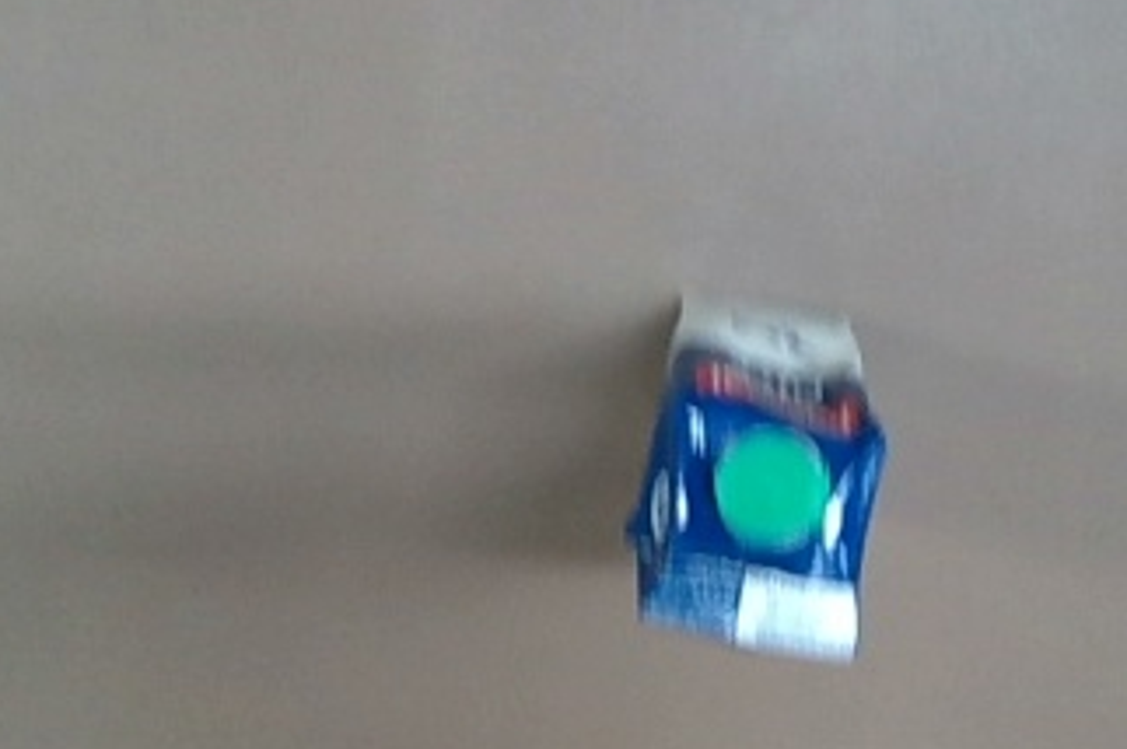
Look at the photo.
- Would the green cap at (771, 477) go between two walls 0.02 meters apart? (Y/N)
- N
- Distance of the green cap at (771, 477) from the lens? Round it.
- 42 centimeters
